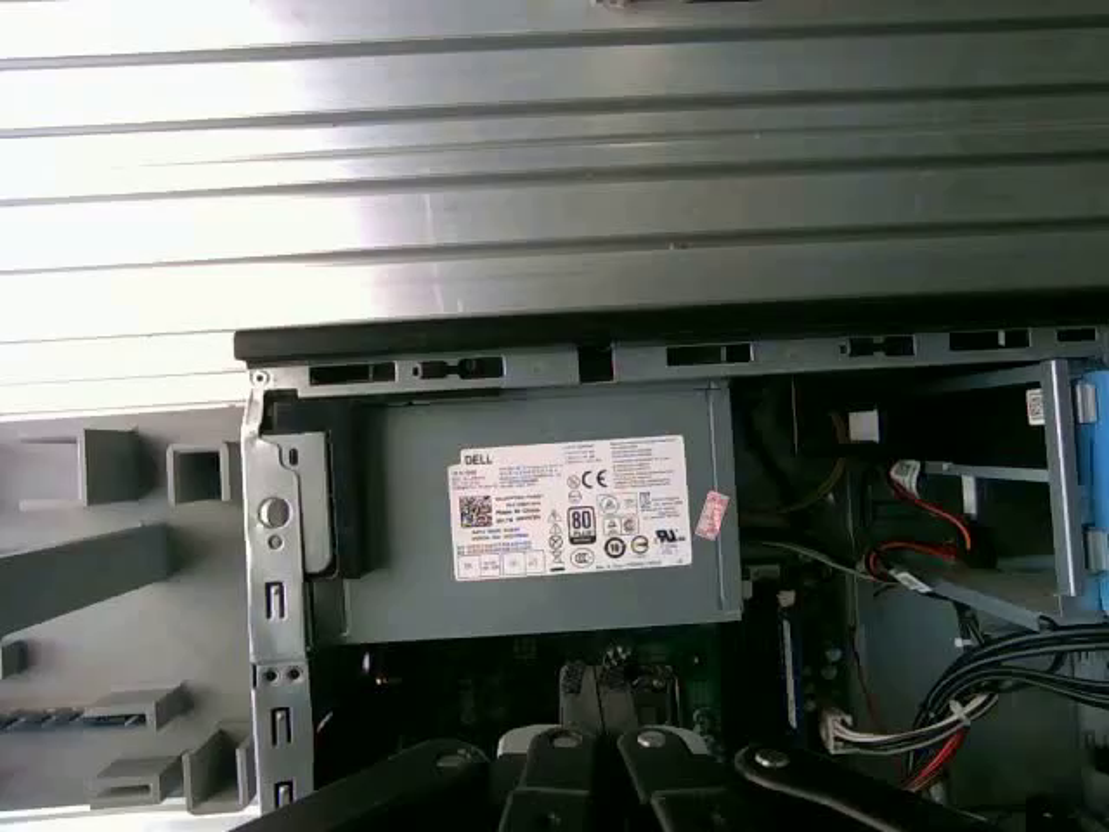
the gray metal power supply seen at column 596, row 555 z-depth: 223 millimetres
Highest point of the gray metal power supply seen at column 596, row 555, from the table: 154 millimetres
